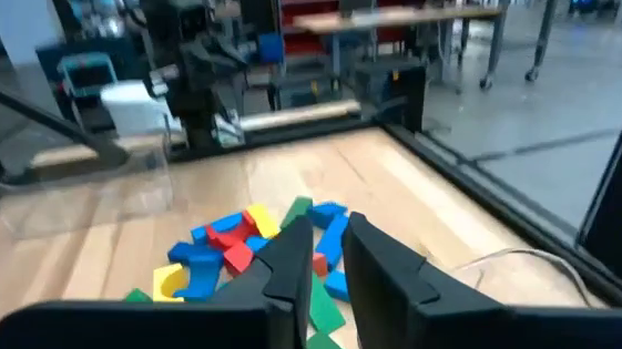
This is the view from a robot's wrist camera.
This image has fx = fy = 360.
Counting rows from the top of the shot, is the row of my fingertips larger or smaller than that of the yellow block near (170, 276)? smaller
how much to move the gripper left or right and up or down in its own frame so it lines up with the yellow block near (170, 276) 14.8 cm left and 19.0 cm down
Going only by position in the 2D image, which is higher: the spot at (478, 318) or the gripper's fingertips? the gripper's fingertips
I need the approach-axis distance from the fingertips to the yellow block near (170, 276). 22.1 cm
